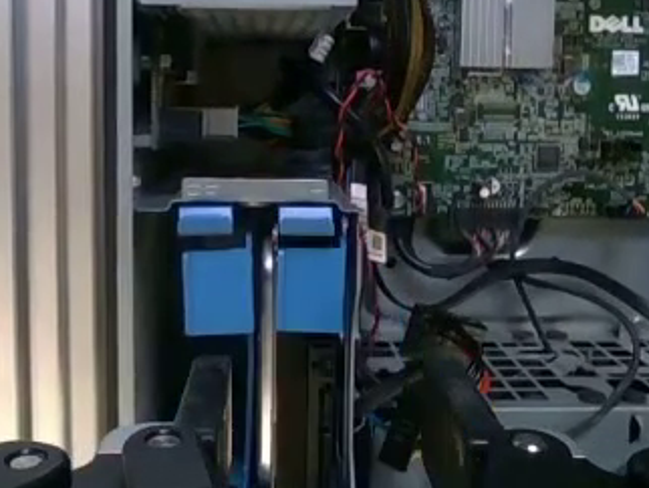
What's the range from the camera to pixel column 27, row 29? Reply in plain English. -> 36.9 centimetres.
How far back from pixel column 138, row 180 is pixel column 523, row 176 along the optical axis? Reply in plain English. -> Close to 14.6 centimetres.
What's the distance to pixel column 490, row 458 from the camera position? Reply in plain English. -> I'd say 11.5 centimetres.
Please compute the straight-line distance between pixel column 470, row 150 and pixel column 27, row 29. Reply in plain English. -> I get 22.2 centimetres.
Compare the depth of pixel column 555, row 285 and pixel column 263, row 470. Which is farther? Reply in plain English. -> It would be pixel column 555, row 285.
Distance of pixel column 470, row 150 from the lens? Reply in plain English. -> 38.3 centimetres from the camera.
